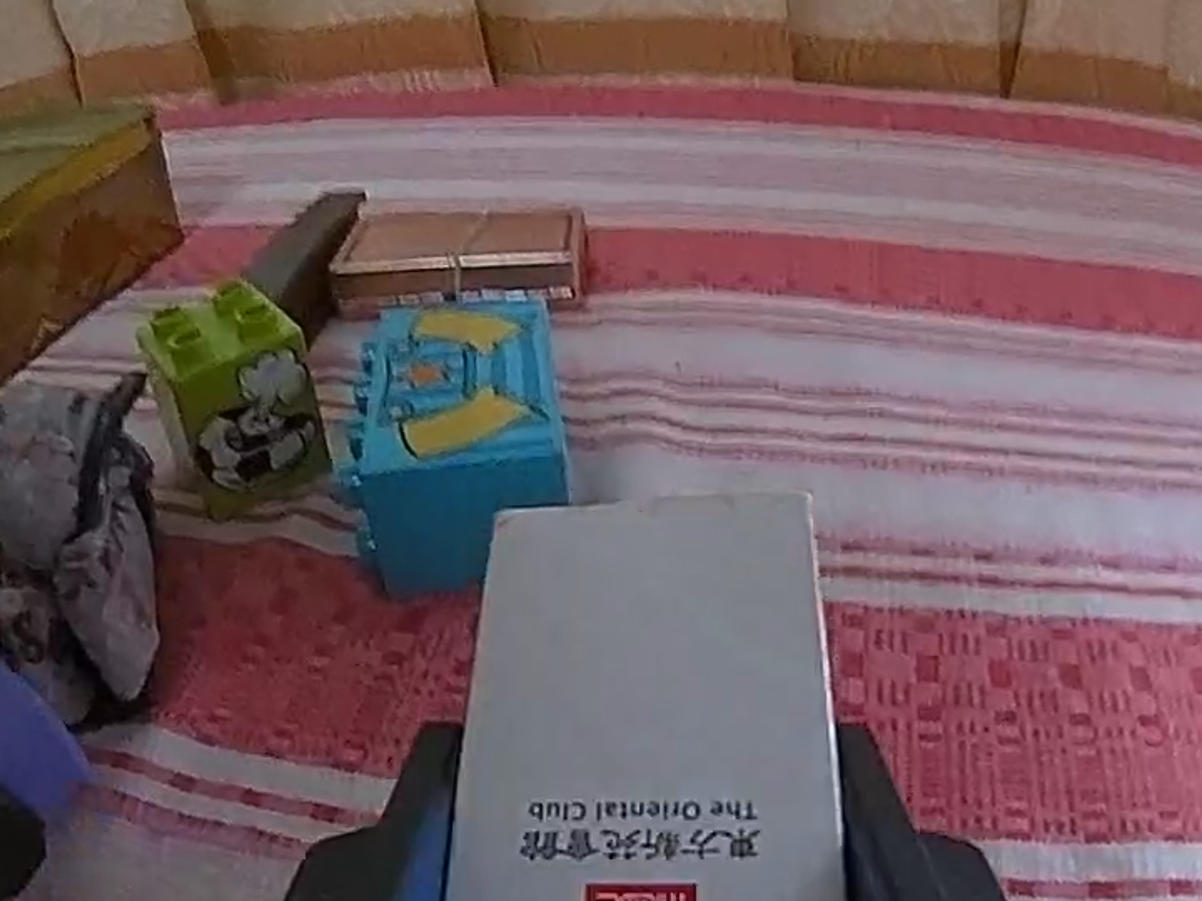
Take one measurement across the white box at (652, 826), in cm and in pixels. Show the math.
Physical size: about 3.9 cm
Opposite edges: (454, 830), (839, 823)
Apparent size = sqrt((839 - 454)^2 + (830 - 823)^2) = 385 px
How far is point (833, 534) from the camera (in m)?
0.21
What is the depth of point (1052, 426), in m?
0.24
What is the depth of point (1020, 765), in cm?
16.1
